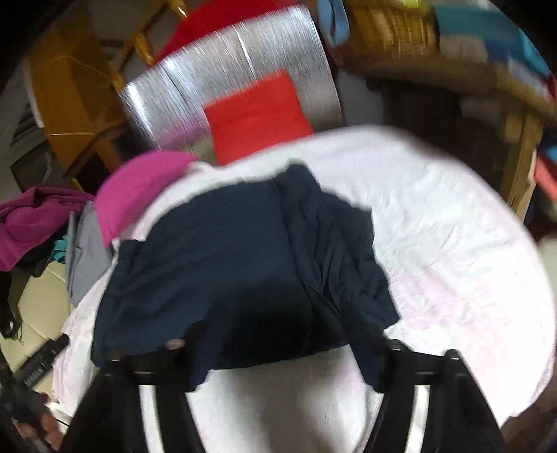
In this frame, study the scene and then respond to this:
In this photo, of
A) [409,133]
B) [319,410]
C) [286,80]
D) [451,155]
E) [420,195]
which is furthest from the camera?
[286,80]

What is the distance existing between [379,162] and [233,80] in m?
0.786

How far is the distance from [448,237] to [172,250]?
16.24 inches

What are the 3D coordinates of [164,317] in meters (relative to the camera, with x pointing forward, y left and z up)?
(0.208, 0.135, -0.083)

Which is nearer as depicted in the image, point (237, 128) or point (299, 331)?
point (299, 331)

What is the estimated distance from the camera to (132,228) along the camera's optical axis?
61.1 centimetres

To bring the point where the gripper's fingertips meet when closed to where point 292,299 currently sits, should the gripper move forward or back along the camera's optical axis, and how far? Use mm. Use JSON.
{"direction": "forward", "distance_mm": 68}

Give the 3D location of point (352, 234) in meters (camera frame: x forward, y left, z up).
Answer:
(0.229, -0.078, 0.011)

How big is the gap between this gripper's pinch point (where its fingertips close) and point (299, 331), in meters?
0.071

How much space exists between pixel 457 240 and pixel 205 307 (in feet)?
1.120

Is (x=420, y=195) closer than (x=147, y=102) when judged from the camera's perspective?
Yes

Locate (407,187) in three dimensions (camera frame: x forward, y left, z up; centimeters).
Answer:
(34.6, -23.7, 10.8)

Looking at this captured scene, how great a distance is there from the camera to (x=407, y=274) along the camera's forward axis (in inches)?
9.21

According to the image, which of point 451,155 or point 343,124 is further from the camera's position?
point 343,124

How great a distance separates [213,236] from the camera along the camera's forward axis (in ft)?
0.940

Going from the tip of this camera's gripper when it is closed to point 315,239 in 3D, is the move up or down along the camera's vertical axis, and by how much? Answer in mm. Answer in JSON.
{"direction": "up", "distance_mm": 42}

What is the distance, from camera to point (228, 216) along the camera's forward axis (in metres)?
0.308

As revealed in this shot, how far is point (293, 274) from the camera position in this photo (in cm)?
21.2

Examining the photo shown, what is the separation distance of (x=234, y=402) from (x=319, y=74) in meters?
1.103

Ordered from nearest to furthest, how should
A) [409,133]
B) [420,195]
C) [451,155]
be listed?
[420,195], [451,155], [409,133]

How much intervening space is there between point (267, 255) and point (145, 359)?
0.182 meters

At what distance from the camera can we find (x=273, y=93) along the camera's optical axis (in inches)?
28.97

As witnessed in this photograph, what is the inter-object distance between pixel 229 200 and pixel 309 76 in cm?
82.0

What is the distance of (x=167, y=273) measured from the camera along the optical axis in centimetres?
25.7

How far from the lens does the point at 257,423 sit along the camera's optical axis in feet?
0.523

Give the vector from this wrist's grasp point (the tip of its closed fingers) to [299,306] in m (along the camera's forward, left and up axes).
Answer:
(0.063, -0.015, -0.021)

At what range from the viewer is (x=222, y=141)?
784 mm
